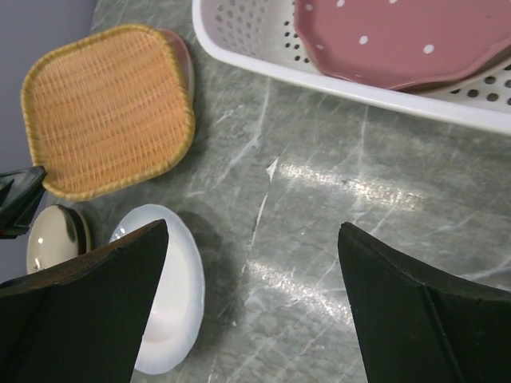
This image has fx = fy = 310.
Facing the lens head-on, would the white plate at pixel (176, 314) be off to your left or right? Right
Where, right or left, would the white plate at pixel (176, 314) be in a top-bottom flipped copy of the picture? Left
